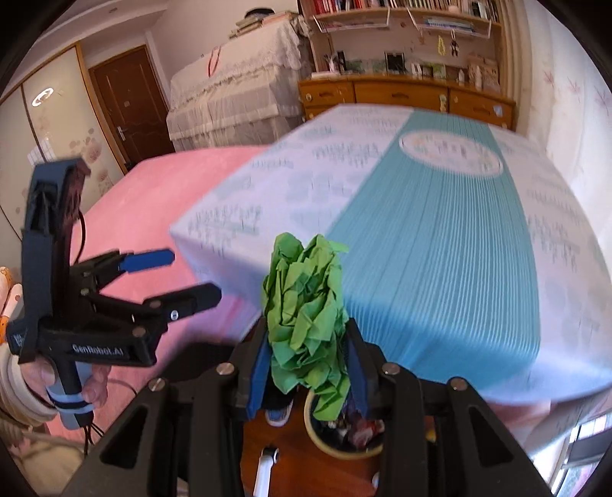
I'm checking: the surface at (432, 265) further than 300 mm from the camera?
no

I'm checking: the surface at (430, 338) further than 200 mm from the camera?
no

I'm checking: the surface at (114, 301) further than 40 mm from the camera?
yes

